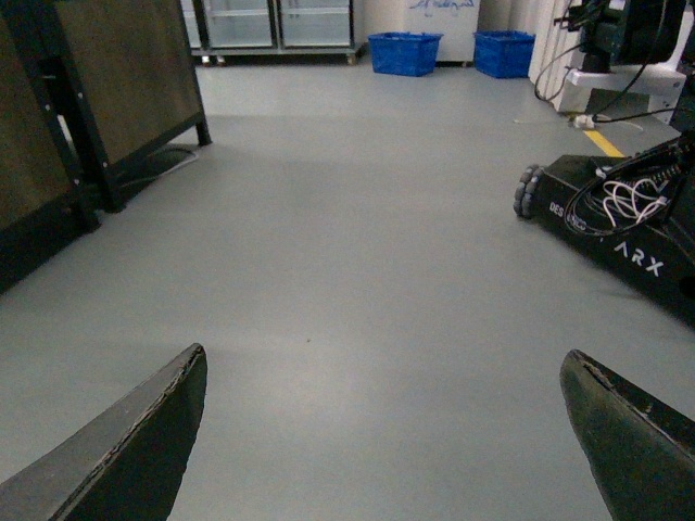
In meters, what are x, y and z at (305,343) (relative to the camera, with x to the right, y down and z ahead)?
(-0.082, 0.150, 0.835)

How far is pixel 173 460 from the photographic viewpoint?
0.083m

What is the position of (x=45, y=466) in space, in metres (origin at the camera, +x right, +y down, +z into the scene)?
(-0.045, 0.030, 0.063)

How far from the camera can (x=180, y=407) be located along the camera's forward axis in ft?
0.274

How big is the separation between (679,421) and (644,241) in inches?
37.47

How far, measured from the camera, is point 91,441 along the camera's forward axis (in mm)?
67

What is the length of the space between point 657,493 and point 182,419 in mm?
86

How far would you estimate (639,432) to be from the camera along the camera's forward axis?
0.075m

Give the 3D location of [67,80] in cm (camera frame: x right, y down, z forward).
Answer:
(-74.3, -49.1, 113.5)

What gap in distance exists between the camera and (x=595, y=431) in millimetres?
86

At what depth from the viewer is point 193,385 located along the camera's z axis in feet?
0.295

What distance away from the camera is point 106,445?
66 mm

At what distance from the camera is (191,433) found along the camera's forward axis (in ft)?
0.295

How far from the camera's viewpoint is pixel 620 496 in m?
0.081
